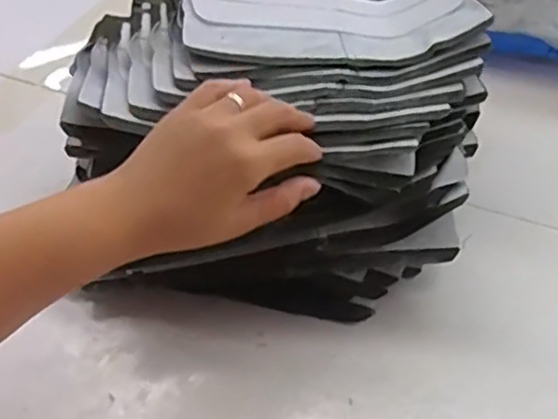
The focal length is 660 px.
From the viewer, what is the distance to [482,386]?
1.412 feet

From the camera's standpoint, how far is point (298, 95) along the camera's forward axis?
1.442 feet

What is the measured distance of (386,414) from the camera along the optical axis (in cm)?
41.4

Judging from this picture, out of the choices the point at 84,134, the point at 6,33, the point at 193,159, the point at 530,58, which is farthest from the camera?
the point at 6,33

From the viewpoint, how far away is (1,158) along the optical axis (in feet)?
2.08

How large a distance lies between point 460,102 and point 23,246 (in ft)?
0.95

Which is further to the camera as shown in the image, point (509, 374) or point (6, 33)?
point (6, 33)

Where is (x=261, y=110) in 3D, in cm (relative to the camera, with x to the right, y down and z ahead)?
(-1.0, -5.6, 36.9)

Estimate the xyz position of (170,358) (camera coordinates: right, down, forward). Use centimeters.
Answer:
(-7.5, 10.2, 45.1)

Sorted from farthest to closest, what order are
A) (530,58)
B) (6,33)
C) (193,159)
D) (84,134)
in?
(6,33) → (530,58) → (84,134) → (193,159)

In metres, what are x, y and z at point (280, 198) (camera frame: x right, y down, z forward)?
(0.001, -0.007, 0.384)

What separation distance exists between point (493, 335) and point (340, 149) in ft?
0.56

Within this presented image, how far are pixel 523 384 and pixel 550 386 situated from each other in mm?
17

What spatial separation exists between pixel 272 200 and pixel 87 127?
0.13 meters

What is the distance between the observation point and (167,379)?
441 millimetres

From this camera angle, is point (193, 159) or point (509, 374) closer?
point (193, 159)

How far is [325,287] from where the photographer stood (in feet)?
1.51

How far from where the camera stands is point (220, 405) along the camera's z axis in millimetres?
429

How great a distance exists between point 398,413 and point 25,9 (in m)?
0.88

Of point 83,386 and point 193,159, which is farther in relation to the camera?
point 83,386

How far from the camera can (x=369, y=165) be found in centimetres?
41.3

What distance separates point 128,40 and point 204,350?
0.23m

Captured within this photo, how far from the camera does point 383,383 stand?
0.43 m
